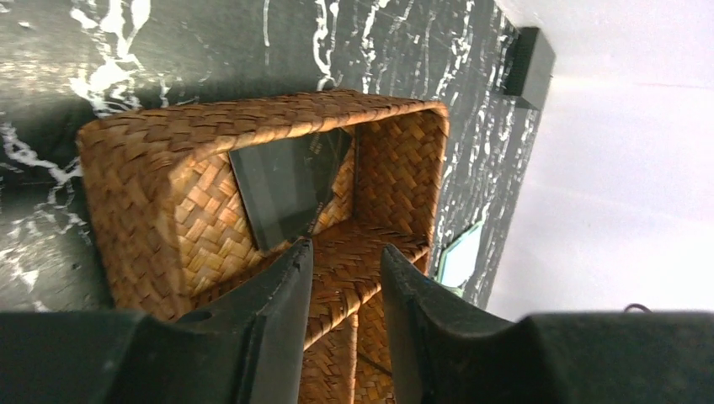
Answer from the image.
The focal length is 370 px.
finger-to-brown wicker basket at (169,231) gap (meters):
0.07
